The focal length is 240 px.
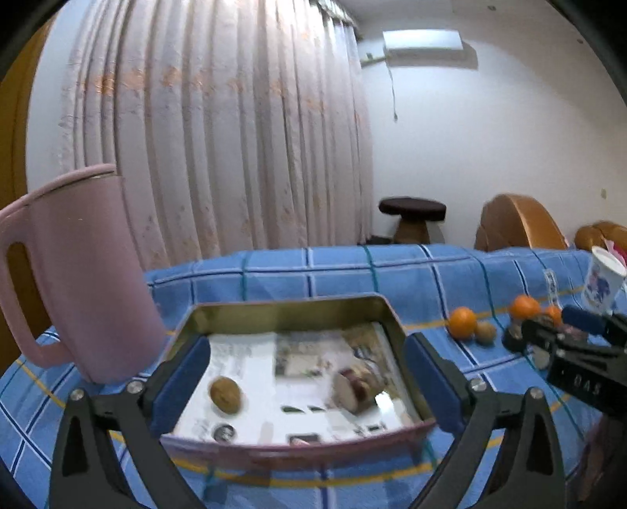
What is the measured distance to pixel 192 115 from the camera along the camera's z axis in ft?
2.507

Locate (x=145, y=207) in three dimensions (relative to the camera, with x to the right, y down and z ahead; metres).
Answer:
(-0.568, -0.213, 0.691)

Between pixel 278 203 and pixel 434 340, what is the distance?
114.7 cm

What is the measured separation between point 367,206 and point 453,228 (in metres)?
0.944

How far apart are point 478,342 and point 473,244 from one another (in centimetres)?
244.0

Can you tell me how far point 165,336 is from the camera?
0.251 m

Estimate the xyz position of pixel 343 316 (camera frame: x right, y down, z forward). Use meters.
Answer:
(0.039, 0.052, 0.247)

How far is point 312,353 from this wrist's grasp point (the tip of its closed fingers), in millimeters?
108

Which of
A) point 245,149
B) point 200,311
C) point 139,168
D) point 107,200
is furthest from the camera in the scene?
point 245,149

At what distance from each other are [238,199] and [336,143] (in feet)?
3.628

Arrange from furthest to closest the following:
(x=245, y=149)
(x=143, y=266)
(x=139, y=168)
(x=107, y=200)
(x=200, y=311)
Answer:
(x=245, y=149), (x=143, y=266), (x=139, y=168), (x=200, y=311), (x=107, y=200)

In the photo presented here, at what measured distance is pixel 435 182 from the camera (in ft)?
6.675

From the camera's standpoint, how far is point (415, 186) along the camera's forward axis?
2153 millimetres

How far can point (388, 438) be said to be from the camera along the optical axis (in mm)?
104

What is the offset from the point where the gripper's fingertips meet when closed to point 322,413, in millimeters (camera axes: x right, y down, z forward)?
(13, 79, 32)

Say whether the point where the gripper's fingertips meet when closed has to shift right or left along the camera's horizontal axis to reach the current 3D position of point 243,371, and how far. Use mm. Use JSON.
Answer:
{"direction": "left", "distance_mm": 59}

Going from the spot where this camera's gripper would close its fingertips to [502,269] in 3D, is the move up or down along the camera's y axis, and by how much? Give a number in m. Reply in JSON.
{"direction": "up", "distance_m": 0.033}

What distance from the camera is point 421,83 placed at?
1.662 metres

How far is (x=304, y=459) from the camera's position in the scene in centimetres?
10.8

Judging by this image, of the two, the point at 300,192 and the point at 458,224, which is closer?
the point at 300,192

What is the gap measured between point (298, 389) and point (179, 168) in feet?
2.868

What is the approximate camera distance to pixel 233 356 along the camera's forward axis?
0.733 feet

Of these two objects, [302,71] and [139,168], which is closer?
[139,168]

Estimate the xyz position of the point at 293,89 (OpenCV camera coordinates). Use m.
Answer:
(-0.077, -1.061, 1.133)

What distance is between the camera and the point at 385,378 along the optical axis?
184 millimetres

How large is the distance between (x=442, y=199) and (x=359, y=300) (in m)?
2.365

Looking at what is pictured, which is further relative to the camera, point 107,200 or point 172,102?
point 172,102
